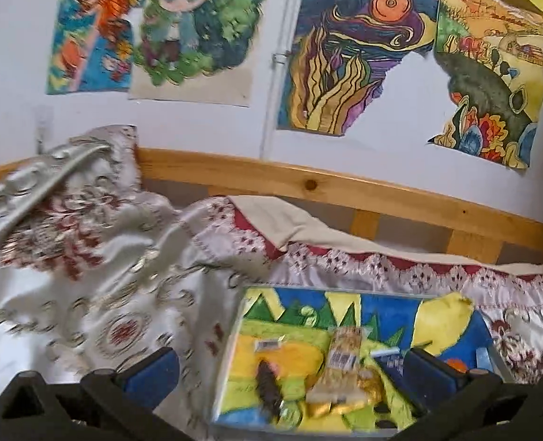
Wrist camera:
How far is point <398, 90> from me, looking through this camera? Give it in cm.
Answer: 59.2 cm
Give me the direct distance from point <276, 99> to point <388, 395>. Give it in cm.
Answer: 52.1 cm
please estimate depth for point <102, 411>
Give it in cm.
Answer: 6.9 cm
